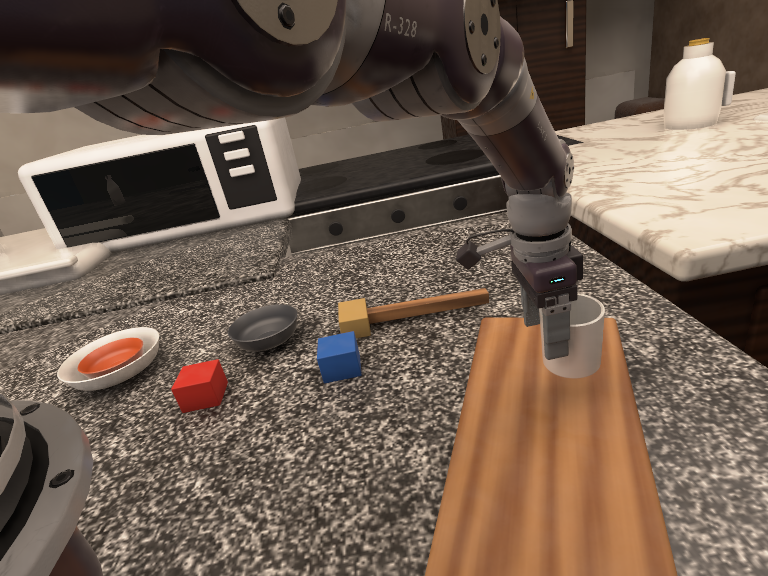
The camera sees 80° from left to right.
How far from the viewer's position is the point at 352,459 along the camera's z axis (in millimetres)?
659

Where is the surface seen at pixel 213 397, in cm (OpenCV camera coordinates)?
(-30.4, 19.5, 82.0)

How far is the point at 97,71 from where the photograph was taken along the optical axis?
0.110 meters

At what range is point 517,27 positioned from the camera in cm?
319.5

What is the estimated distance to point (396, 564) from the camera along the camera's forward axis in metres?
0.511

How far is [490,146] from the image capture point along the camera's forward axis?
41.0 centimetres

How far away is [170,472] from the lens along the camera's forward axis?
701 mm

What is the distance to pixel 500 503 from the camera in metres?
0.535

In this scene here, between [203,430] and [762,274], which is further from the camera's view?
[762,274]

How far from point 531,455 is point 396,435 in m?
0.196

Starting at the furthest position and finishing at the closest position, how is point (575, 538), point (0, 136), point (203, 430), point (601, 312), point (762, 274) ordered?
point (0, 136) > point (762, 274) > point (203, 430) > point (601, 312) > point (575, 538)

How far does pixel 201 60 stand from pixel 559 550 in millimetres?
534

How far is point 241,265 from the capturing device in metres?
1.416

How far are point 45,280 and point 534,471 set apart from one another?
1696mm

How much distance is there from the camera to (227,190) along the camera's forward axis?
1.715 meters

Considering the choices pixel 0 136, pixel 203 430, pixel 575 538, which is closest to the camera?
pixel 575 538

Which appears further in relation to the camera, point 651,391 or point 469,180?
point 469,180

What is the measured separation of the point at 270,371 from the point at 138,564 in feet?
1.262

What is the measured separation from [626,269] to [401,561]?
3.365 ft

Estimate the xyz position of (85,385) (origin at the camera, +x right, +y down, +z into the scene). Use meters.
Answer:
(-0.583, 0.191, 0.900)

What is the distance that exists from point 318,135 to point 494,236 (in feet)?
9.929

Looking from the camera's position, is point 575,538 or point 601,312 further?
point 601,312

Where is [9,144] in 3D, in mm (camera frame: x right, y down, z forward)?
(-3115, -1194, 3829)
